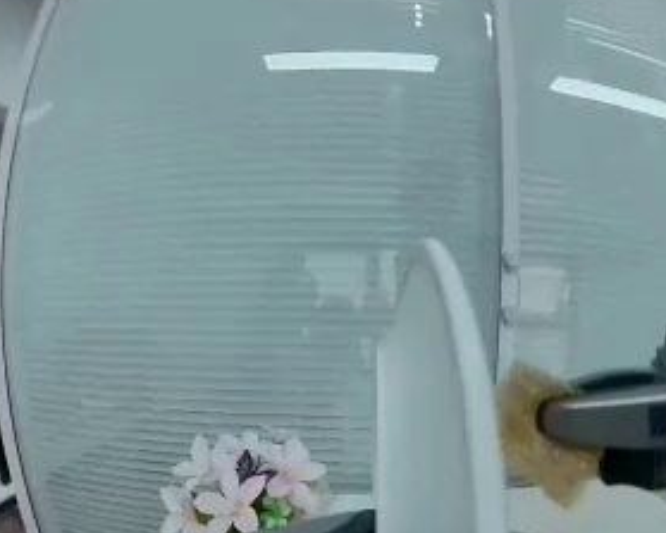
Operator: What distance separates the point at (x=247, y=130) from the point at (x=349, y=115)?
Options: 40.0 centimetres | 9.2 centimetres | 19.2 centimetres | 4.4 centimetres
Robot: 19.2 centimetres
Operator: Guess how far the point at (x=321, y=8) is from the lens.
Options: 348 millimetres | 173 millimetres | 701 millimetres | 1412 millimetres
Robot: 701 millimetres
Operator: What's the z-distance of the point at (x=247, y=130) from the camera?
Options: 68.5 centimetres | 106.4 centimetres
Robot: 68.5 centimetres
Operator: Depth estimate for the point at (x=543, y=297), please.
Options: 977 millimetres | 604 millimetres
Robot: 604 millimetres
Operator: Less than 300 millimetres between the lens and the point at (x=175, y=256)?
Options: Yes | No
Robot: No
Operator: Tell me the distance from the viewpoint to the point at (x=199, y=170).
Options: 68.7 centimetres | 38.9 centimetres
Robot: 68.7 centimetres
